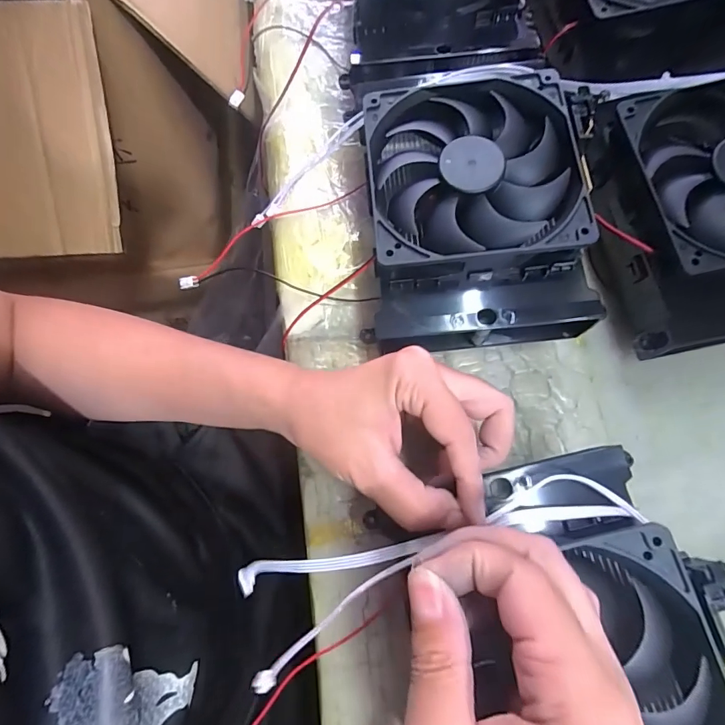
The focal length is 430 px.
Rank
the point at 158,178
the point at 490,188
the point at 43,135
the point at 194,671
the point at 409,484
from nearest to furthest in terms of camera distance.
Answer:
the point at 409,484 → the point at 490,188 → the point at 194,671 → the point at 43,135 → the point at 158,178

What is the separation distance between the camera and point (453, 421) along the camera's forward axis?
205 millimetres

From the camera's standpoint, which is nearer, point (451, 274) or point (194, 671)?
point (451, 274)

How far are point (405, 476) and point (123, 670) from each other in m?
0.16

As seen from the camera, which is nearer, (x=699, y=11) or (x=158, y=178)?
(x=699, y=11)

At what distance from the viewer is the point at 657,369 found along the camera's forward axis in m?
0.31

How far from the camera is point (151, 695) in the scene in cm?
25.6

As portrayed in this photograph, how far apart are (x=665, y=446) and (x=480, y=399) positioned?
0.16 metres

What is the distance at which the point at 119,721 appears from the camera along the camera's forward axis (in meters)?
0.20

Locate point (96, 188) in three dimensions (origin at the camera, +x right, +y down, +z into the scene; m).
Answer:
(-0.223, -0.145, 0.362)

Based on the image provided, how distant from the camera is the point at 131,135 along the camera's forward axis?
487 millimetres

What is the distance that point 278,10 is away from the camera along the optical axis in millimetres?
398

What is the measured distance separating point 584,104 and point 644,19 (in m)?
0.12

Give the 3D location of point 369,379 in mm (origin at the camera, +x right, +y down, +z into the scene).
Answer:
(4, 8, 220)

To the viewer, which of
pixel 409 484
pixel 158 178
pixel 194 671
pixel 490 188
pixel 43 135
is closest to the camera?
pixel 409 484

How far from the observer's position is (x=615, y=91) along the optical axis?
0.924 feet

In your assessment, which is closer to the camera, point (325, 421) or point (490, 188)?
point (325, 421)

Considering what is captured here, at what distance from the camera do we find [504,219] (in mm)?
244

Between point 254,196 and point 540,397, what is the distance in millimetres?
307

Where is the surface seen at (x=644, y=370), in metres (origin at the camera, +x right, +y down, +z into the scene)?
(0.200, 0.006, 0.306)

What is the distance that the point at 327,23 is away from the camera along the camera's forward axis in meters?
0.39

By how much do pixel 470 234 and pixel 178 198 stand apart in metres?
0.48

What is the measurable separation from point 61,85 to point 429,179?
1.043ft
